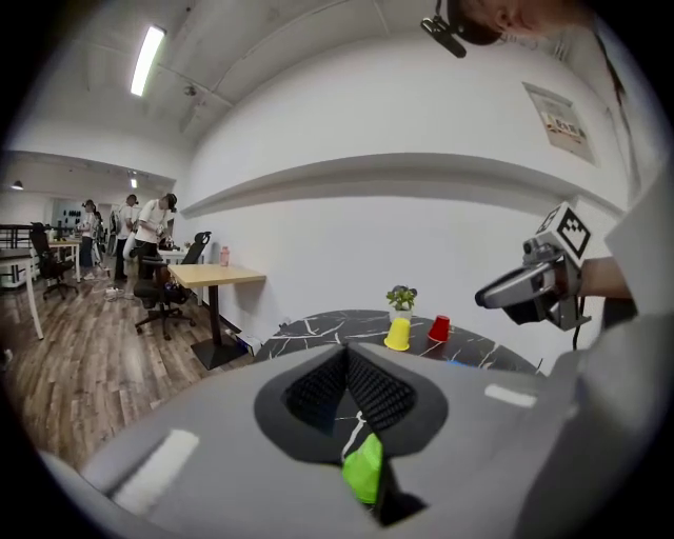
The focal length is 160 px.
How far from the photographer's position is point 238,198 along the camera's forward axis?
56.10 inches

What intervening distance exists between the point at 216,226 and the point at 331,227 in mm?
1647

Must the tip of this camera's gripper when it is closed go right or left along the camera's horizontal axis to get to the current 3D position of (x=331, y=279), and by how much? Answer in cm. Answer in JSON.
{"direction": "left", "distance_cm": 5.9}

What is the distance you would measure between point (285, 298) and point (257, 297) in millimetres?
352

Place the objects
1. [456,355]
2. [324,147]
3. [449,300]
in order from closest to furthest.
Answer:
[456,355] < [449,300] < [324,147]

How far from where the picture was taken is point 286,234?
111.4 cm

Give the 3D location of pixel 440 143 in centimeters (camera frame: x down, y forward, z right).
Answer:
(-56.4, 53.7, 45.9)

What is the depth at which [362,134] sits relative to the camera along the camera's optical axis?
0.694 m

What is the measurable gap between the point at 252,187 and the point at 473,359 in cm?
179.5

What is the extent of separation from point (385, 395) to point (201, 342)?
5.797 ft

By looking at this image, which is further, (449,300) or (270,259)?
(270,259)

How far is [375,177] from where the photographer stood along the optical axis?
831 millimetres

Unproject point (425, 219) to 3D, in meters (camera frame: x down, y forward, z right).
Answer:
(-0.243, 0.727, 0.437)

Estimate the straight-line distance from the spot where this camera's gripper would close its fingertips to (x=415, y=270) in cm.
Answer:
74.7

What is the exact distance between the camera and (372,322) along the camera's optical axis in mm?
584

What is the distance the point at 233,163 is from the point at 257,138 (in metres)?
0.389

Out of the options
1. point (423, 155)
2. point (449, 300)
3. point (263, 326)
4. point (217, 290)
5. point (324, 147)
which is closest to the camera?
point (423, 155)

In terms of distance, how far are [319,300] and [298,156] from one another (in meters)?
0.943

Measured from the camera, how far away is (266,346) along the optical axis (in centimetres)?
34.1

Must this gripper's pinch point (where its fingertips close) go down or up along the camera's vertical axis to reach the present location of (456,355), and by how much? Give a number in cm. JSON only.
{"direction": "down", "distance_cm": 20.5}

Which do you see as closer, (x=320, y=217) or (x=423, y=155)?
(x=423, y=155)

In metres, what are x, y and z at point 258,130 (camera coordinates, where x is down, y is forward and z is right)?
(-1.278, 1.096, -0.751)

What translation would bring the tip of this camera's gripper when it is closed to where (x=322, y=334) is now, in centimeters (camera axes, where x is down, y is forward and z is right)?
(14.6, 34.0, -5.8)

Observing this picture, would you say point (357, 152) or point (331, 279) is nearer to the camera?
point (357, 152)

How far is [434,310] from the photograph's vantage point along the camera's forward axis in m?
0.715

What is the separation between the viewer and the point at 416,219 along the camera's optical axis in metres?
0.747

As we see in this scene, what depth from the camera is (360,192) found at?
87.1 centimetres
